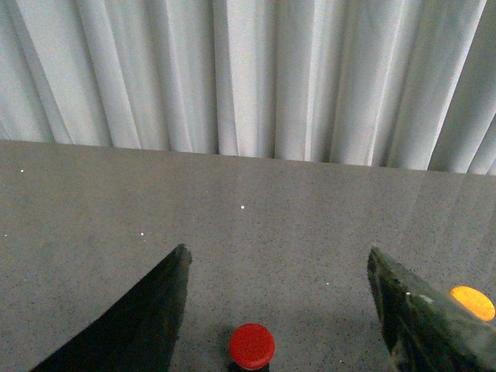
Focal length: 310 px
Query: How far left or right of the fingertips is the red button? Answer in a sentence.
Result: Measured sideways from the fingers, the position of the red button is 0.5cm to the left.
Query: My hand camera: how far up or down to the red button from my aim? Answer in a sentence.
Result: In the tool frame, the up-or-down offset from the tool line to the red button is 16.5cm down.
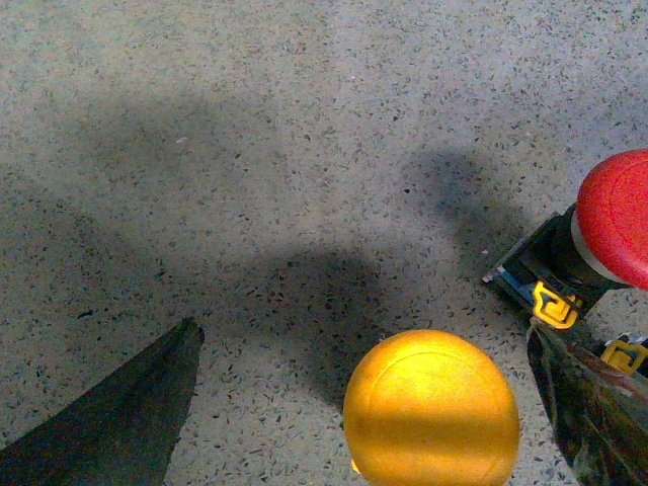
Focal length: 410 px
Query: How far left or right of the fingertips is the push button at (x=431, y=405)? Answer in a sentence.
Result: Measured sideways from the fingers, the position of the push button at (x=431, y=405) is 1.4cm to the right.
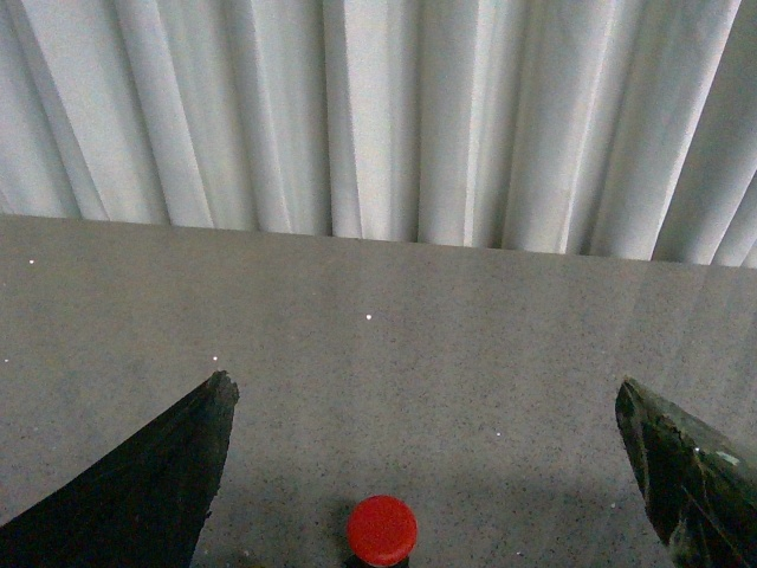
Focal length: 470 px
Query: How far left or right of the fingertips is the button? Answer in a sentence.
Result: Measured sideways from the fingers, the position of the button is 0.6cm to the left.
